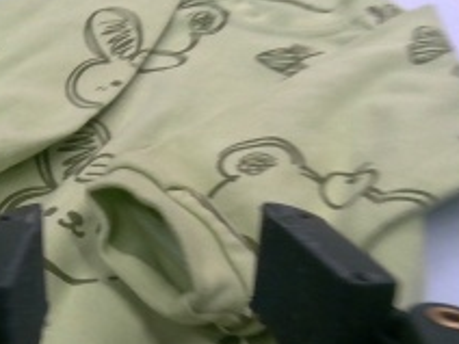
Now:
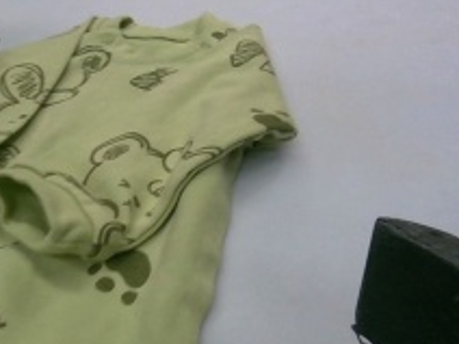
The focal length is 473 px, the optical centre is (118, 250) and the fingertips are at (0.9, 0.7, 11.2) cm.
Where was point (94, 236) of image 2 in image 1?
[246, 305]
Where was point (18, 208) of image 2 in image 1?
[121, 230]
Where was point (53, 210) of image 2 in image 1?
[196, 260]
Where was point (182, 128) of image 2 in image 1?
[346, 142]
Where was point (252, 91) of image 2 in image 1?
[449, 106]
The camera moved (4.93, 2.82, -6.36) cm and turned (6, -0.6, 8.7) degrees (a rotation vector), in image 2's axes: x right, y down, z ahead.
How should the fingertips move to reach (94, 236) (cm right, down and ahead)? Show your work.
In image 1: (246, 305)
Lens distortion: small
Corrected for the turn = (246, 305) rotated by (-6, 0.6, -8.7) degrees = (264, 335)
Disparity in x = 264 - 94 = 170 px
Pixels from centre = 264 - 118 = 146 px
Depth = (focal length * move right - pixels from centre * move ahead) / disparity = (473 * 4.93 - 146 * (-6.36)) / 170 = (2331.89 - (-928.56)) / 170 = 3260.45 / 170 = 19.2 cm
Right of the camera = (x - centre x) * depth / focal length = (94 - 118) * 19.2 / 473 = -1.0 cm
Down from the camera = (y - centre y) * depth / focal length = (236 - 250) * 19.2 / 473 = -0.6 cm
Offset = (right, down, depth) - fingertips = (-1.0, -0.6, 19.2) - (0.9, 0.7, 11.2) = (-1.9, -1.3, 8.0) cm
If I closed now, would that point be between the fingertips? no
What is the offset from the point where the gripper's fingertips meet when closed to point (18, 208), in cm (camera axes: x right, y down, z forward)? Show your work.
In image 1: (121, 230)
Lens distortion: small
Corrected for the turn = (121, 230) rotated by (-6, 0.6, -8.7) degrees = (127, 279)
Disparity in x = 127 - 18 = 109 px
Pixels from centre = 127 - 118 = 9 px
Depth = (focal length * move right - pixels from centre * move ahead) / disparity = (473 * 4.93 - 9 * (-6.36)) / 109 = (2331.89 - (-57.24)) / 109 = 2389.13 / 109 = 21.9 cm
Right of the camera = (x - centre x) * depth / focal length = (18 - 118) * 21.9 / 473 = -4.6 cm
Down from the camera = (y - centre y) * depth / focal length = (208 - 250) * 21.9 / 473 = -1.9 cm
Offset = (right, down, depth) - fingertips = (-4.6, -1.9, 21.9) - (0.9, 0.7, 11.2) = (-5.5, -2.6, 10.7) cm
If I closed now, would that point be between the fingertips? no
